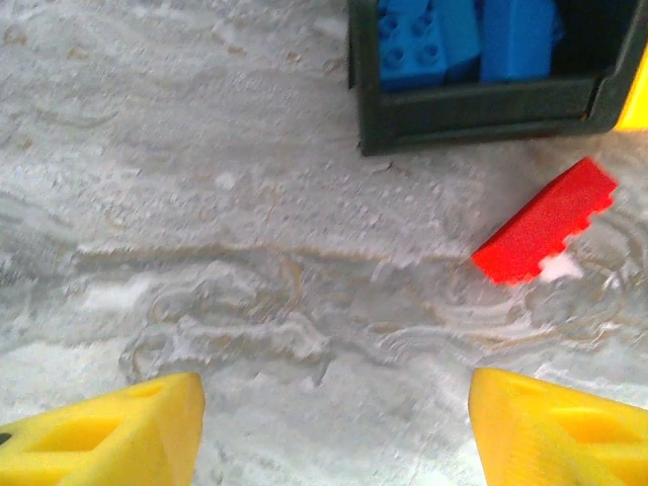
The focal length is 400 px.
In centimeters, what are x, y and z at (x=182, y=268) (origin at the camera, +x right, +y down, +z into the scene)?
(-7.6, 1.3, 20.7)

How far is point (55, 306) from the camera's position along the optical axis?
0.205m

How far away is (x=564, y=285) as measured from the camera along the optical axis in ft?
0.653

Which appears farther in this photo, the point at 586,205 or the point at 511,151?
the point at 511,151

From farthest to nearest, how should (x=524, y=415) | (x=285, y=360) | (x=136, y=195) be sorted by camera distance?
(x=136, y=195)
(x=285, y=360)
(x=524, y=415)

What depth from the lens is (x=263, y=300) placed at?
0.203 meters

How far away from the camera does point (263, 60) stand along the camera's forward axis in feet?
0.763

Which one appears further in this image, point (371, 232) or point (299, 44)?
point (299, 44)

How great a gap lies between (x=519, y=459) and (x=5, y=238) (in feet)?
0.848

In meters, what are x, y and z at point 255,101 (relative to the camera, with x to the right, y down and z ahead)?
(-0.042, -0.081, 0.227)

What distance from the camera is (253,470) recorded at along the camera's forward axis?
0.186m

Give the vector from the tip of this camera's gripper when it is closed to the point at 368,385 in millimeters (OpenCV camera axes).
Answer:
(18, 34, 99)

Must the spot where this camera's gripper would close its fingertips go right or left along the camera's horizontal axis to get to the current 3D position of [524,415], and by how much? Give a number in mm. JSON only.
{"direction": "right", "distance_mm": 32}

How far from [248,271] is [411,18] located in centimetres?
14.7

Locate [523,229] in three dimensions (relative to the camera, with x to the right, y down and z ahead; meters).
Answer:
(0.087, -0.006, 0.176)

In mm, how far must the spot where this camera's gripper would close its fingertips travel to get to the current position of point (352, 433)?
110

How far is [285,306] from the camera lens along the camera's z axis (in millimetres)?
202

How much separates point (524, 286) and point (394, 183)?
3.33 inches

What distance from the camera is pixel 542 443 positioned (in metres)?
0.062

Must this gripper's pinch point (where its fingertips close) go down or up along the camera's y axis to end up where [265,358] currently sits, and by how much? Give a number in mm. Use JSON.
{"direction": "down", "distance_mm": 22}

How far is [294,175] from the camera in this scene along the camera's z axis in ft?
0.710

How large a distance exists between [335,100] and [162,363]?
16.8cm

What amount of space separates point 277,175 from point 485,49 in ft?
0.393

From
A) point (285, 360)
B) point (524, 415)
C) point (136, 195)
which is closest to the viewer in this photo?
point (524, 415)

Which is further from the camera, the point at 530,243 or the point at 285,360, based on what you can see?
the point at 285,360

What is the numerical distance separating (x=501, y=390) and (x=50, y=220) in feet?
0.775

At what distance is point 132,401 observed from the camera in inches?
2.95
